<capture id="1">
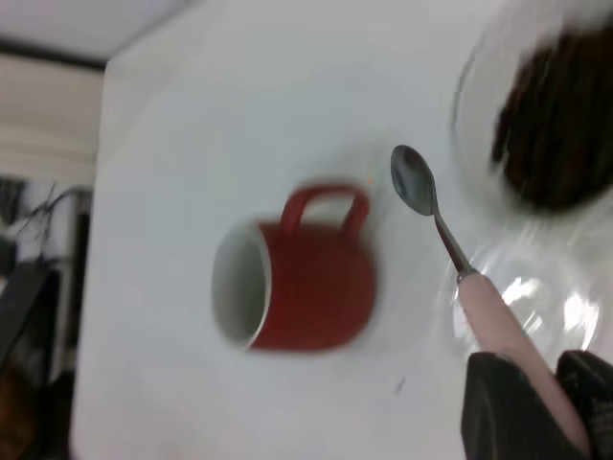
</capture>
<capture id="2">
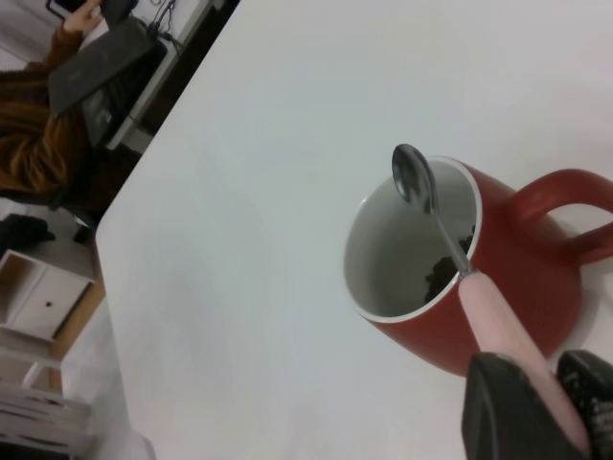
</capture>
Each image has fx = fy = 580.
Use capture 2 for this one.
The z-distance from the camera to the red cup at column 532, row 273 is 246 mm.
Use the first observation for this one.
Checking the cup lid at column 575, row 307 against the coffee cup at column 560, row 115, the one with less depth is the coffee cup.
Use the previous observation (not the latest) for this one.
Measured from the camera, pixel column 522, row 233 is 308 mm away.
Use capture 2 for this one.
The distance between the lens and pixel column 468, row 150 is 367 mm.
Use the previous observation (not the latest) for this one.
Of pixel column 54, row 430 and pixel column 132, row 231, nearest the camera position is pixel column 132, row 231.
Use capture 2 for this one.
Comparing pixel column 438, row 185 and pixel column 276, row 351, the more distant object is pixel column 276, row 351.
